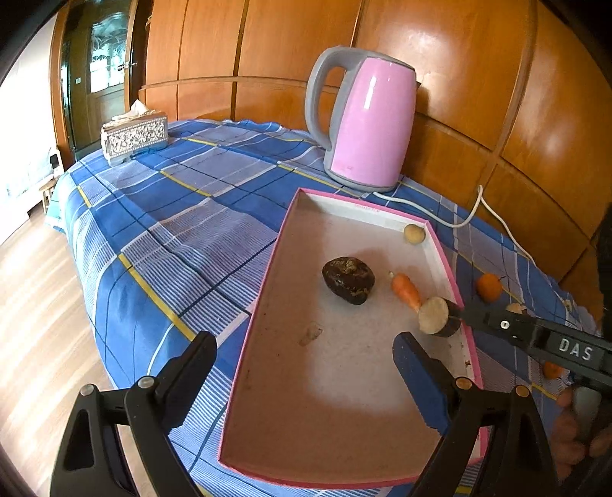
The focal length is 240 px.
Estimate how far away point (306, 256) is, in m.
0.245
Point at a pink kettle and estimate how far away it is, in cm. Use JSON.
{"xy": [367, 126], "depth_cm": 31.0}
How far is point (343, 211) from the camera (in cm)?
30.6
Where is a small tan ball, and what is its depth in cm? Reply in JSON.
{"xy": [414, 233], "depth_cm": 28.8}
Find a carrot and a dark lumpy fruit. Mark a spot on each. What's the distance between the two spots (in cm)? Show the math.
Carrot: at (406, 291), depth ≈ 21.4 cm
Dark lumpy fruit: at (348, 280), depth ≈ 20.0 cm
Offset in the image plane ≈ 6.2 cm
Depth offset = 21.4 − 20.0 = 1.4 cm
Straight-line distance = √(offset in the image plane² + depth offset²) = √(6.2² + 1.4²) = 6.4 cm
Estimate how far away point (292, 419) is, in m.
0.134
